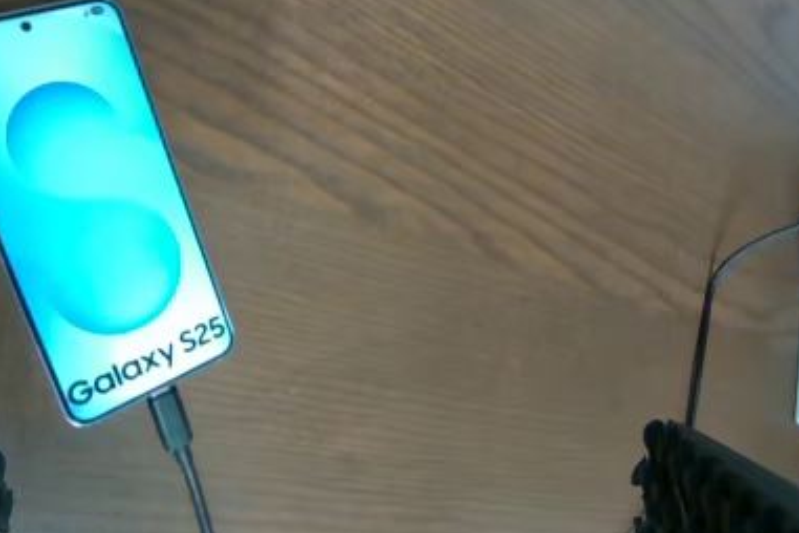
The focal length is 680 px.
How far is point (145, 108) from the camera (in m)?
0.26
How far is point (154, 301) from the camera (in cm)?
25.9
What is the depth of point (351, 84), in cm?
32.6
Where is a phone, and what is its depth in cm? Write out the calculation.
Pixel: (36, 68)
Opposite edges: (12, 12), (157, 386)
Apparent size = √((157 − 12)² + (386 − 12)²) = 401 px
Physical size ≈ 14.4 cm
Distance from the camera = focal length × physical size ÷ apparent size = 680 × 14.4 ÷ 401 = 24.4 cm
